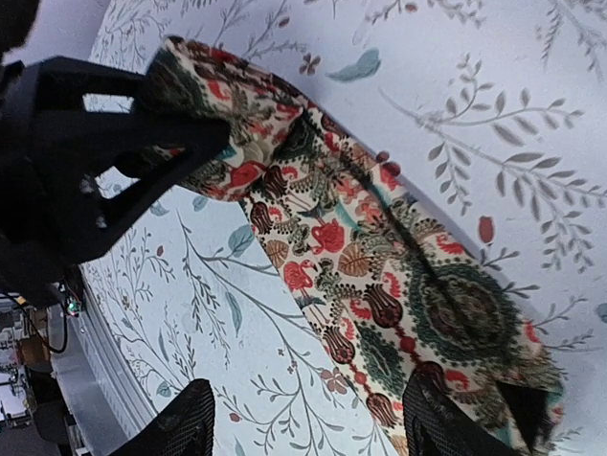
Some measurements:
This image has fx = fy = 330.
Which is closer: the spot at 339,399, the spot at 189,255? The spot at 339,399
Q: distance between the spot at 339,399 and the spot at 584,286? 11.6 centimeters
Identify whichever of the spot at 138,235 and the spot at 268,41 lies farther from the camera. The spot at 138,235
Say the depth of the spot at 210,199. 19.5 centimeters
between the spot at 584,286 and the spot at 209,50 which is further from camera The spot at 209,50
